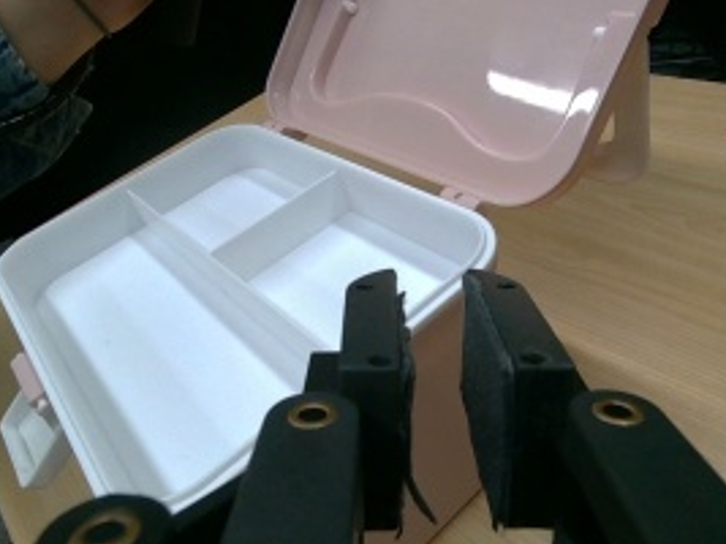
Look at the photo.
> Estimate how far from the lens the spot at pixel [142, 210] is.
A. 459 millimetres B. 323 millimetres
B
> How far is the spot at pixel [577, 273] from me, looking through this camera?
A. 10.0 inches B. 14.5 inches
B
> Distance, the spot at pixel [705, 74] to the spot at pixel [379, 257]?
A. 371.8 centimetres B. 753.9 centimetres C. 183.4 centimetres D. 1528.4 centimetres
C
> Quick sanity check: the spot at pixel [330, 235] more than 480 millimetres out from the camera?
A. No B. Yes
A
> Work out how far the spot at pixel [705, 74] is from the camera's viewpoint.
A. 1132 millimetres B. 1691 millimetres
B
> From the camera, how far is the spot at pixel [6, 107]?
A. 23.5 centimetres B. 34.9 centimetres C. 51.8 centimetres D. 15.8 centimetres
B
